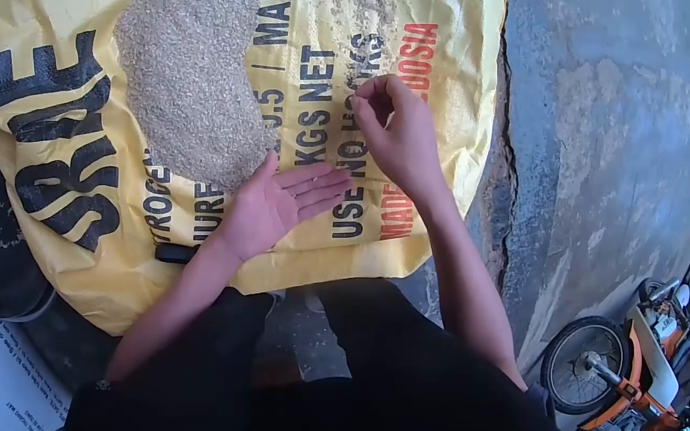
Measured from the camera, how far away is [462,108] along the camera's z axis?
40.5cm

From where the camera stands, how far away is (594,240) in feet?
3.974

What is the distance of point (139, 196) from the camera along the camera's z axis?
0.373m

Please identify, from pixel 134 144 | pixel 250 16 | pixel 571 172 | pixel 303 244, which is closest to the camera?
pixel 250 16

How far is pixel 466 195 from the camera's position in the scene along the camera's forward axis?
18.39 inches

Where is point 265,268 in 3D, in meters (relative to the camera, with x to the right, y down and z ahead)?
(-0.113, 0.077, 0.456)

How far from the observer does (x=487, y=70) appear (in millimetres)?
384

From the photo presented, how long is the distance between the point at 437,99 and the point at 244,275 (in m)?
0.364

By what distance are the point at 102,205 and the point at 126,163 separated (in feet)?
0.212

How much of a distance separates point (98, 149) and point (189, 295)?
20.6 centimetres

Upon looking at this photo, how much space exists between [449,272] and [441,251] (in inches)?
1.03

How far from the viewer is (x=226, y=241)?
0.382 m

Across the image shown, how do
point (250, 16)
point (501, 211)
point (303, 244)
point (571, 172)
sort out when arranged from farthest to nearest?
point (571, 172) > point (501, 211) > point (303, 244) > point (250, 16)

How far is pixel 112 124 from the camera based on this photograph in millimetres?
303

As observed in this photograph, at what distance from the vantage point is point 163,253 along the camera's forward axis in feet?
1.348

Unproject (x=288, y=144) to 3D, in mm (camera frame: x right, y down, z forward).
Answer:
(-73, -91, 407)

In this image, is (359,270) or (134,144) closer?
(134,144)

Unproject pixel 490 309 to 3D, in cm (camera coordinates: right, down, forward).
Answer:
(16.9, 11.2, 34.1)

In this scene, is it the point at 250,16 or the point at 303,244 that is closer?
the point at 250,16

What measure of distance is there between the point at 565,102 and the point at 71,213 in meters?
1.264

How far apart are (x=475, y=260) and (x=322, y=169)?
0.218m

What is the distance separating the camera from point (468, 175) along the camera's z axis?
18.24 inches
